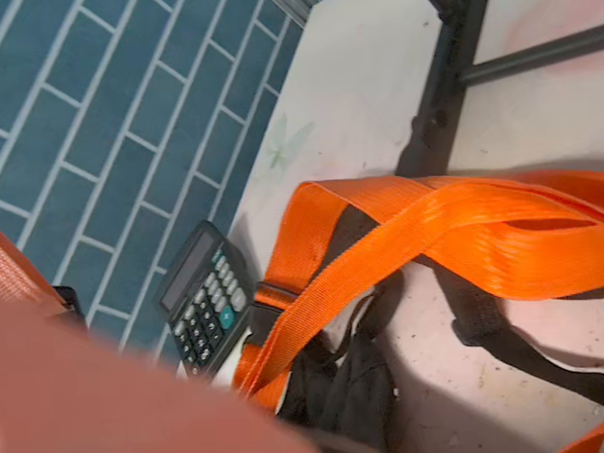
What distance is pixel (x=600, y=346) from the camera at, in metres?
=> ~0.204 metres
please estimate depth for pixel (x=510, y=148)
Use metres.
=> ~0.313 metres
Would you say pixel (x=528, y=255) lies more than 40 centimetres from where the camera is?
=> no
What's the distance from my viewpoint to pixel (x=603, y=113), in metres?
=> ~0.262 metres
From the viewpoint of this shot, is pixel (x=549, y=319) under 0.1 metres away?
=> no
